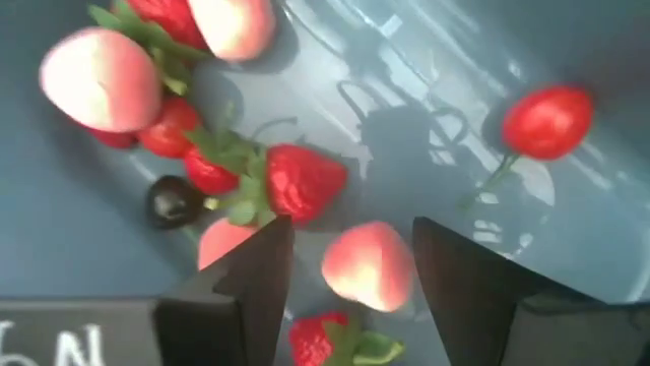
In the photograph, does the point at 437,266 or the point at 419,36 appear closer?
the point at 437,266

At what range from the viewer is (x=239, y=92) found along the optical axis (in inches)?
5.56

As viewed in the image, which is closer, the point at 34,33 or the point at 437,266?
the point at 437,266

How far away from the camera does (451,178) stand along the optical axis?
0.129m

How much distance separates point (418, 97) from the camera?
12.7 cm

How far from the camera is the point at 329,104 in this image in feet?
0.442

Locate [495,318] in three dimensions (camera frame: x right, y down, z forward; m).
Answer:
(0.034, 0.028, 0.066)

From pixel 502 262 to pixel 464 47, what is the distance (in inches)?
3.27

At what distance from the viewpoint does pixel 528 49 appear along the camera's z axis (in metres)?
0.113

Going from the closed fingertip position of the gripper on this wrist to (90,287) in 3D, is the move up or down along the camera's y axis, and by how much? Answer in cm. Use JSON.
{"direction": "down", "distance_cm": 1.9}

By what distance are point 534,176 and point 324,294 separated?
0.321ft

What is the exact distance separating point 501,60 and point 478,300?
0.089 metres

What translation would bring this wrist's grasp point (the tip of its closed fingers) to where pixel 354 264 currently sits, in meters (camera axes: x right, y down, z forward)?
(0.000, 0.010, 0.002)

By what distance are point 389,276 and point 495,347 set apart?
0.149 feet

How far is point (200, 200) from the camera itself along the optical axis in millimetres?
141

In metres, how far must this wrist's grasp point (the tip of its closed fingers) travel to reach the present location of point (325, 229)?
0.035

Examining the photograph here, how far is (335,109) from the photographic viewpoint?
135mm

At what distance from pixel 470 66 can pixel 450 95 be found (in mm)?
12

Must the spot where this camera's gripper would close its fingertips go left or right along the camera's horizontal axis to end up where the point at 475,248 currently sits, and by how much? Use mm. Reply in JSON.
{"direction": "right", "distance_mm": 27}

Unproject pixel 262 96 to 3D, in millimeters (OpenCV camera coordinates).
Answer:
(-26, -36, 140)

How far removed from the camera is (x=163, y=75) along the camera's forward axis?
0.398ft

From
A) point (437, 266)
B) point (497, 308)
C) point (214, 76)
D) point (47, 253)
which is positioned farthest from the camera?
point (214, 76)

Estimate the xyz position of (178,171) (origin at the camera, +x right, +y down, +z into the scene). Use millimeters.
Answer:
(-67, -4, 150)

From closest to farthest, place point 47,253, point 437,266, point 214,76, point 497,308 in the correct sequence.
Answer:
point 497,308 → point 437,266 → point 47,253 → point 214,76

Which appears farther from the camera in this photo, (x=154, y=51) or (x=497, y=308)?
(x=154, y=51)

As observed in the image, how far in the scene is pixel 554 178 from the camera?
12.1cm

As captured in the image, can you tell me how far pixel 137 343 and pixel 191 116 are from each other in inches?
4.44
